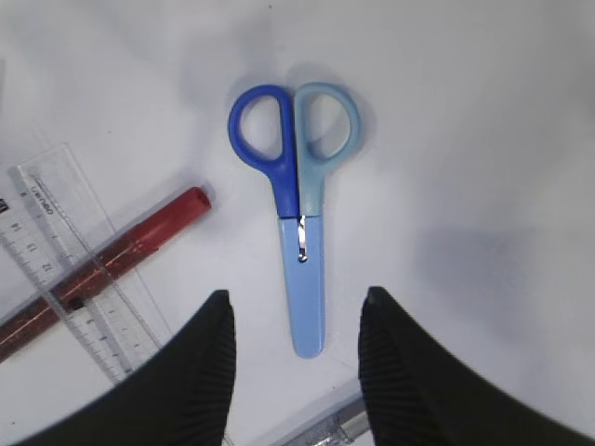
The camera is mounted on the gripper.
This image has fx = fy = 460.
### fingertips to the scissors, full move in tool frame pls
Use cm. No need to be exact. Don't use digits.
zero centimetres right, one centimetre up and eight centimetres forward

